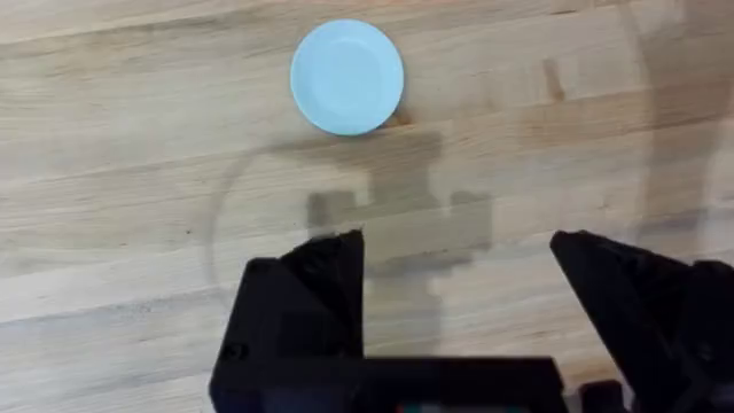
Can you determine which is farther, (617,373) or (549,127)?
(617,373)

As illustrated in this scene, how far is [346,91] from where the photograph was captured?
0.427 metres

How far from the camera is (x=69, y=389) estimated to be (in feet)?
1.457

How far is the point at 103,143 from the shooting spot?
1.393 ft

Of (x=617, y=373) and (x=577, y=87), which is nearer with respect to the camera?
(x=577, y=87)

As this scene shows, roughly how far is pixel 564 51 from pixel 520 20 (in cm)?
5.8

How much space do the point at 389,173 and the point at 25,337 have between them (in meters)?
0.418

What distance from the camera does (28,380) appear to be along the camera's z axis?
0.441m

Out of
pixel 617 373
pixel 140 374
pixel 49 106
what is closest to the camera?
pixel 49 106

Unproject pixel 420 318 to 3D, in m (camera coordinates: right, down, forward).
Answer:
(0.062, 0.118, 0.458)

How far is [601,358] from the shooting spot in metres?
0.474

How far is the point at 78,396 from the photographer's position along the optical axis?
44.5 cm

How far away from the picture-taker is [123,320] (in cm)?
44.1

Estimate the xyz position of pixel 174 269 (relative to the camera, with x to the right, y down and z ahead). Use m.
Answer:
(-0.198, 0.061, 0.439)

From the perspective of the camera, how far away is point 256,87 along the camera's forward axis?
1.404 feet

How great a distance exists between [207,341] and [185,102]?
25.1 cm

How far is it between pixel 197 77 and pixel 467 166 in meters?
0.294
